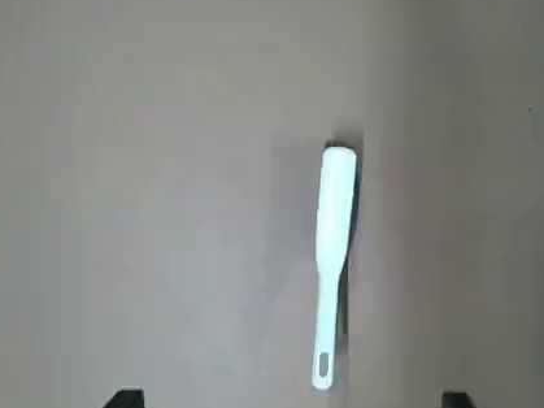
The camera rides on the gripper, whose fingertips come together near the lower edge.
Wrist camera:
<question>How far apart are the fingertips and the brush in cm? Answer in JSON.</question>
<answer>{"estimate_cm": 42.7}</answer>
